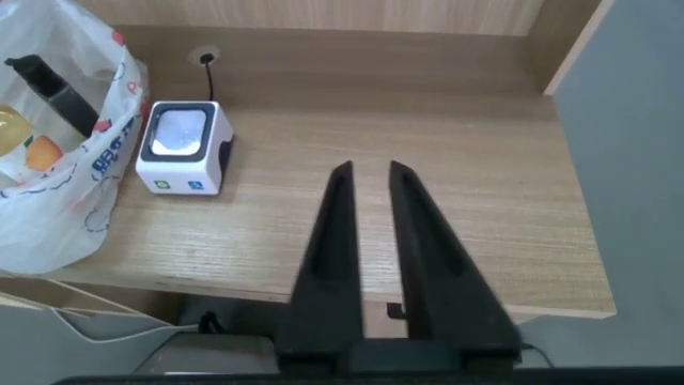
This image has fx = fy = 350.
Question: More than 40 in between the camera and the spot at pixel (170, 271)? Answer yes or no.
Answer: No.

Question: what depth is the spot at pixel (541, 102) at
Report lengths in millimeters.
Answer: The spot at pixel (541, 102) sits about 546 mm away.

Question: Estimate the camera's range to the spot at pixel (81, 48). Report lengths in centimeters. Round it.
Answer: It's 53 cm away.

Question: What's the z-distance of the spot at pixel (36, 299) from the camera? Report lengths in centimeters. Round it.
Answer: The spot at pixel (36, 299) sits about 90 cm away.

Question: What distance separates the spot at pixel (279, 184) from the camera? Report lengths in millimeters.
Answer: Depth: 479 mm.

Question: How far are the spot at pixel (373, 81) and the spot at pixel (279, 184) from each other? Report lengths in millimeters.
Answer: Best guess: 241 mm.

